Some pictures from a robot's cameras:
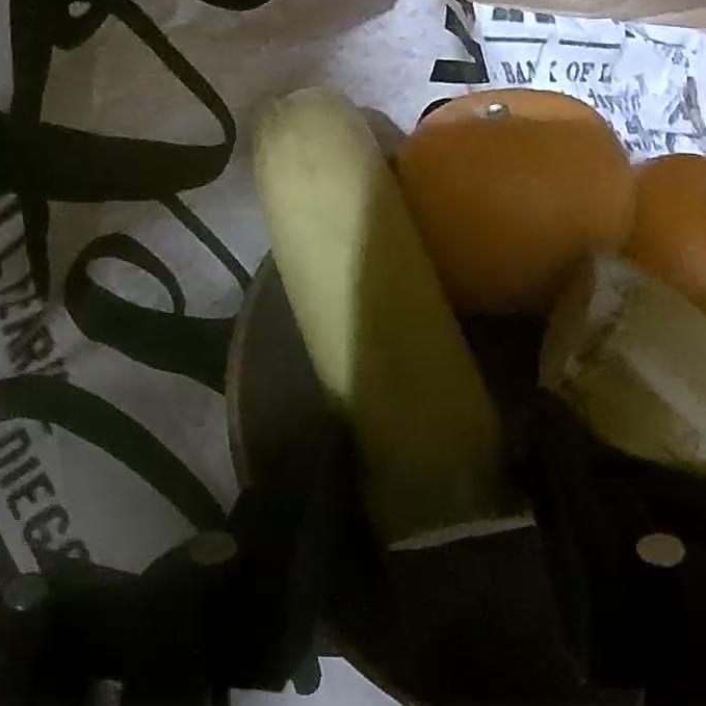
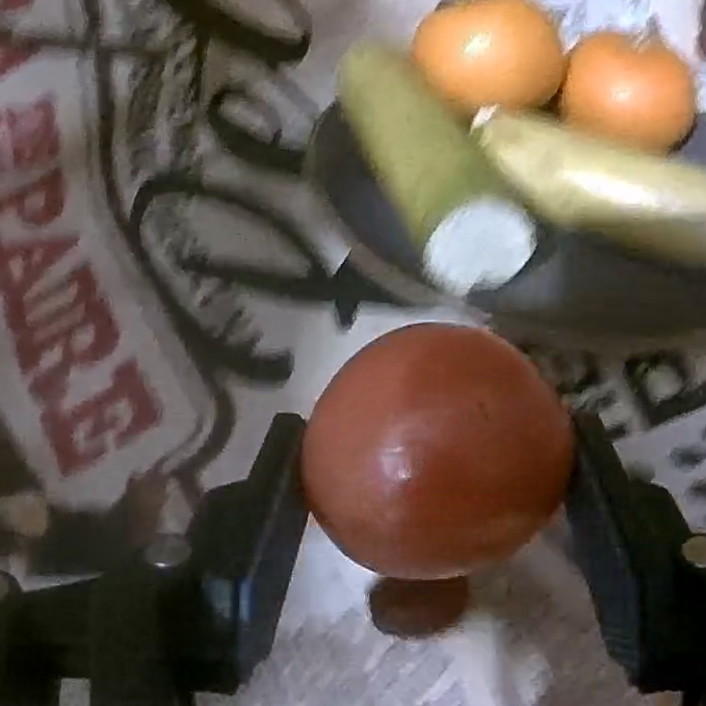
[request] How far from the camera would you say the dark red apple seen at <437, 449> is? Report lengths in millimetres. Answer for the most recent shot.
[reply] 91 millimeters
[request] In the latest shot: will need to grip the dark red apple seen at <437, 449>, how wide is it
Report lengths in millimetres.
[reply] 42 millimeters
